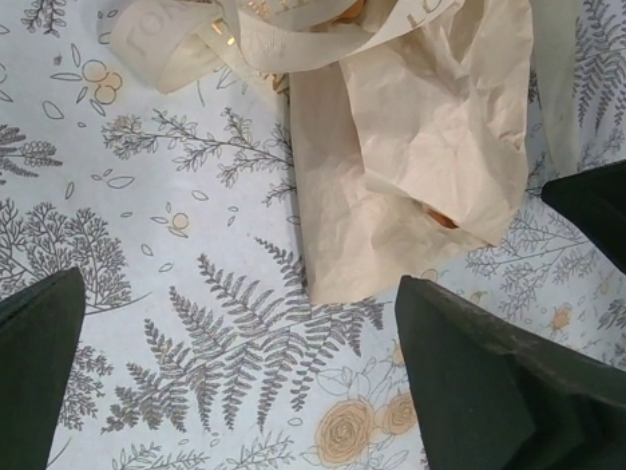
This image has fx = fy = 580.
Query: Estimate the distance between the camera and the surface at x=66, y=437. I need it in cm.
Result: 24.0
Query: Tell me the distance from the camera to the surface at x=178, y=90. I need it in cm.
Result: 23.5
Query: Pick the farther one: the surface at x=294, y=119 or the surface at x=309, y=425.
Result: surface at x=309, y=425
Query: Find the depth of the surface at x=340, y=330. I need it in cm.
Result: 31.1
Query: I want the one farther from the camera, the surface at x=383, y=237 or the surface at x=209, y=11.
Result: surface at x=383, y=237
